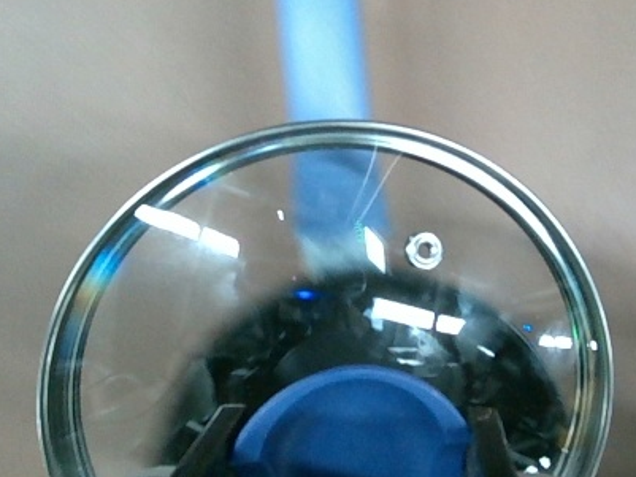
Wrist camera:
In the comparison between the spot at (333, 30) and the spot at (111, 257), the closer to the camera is the spot at (111, 257).
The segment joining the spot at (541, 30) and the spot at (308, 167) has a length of 19.6 centimetres.
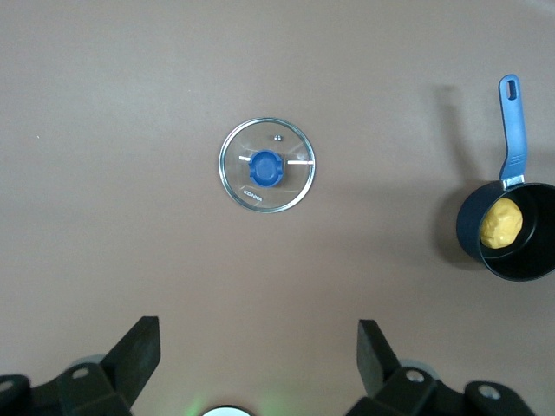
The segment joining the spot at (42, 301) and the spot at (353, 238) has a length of 62.6 centimetres.
